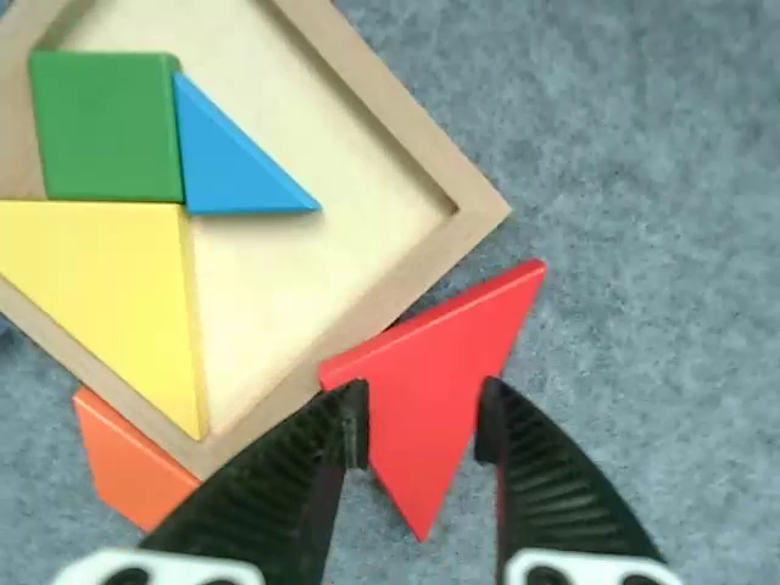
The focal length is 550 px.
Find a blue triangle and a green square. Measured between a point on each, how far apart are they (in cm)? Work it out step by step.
Blue triangle: pixel (232, 177), depth ≈ 14.1 cm
Green square: pixel (104, 104), depth ≈ 13.7 cm
Difference in the image plane ≈ 3.5 cm
Depth difference = 14.1 - 13.7 = 0.4 cm
Total distance = √(difference in the image plane² + depth difference²) = √(3.5² + 0.4²) = 3.5 cm
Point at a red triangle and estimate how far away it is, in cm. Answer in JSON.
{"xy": [427, 366], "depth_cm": 14.7}
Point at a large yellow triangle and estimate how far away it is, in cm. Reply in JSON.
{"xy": [106, 267], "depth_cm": 14.8}
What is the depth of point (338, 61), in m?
0.135
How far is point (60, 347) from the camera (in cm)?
15.5
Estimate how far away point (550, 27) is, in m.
0.140
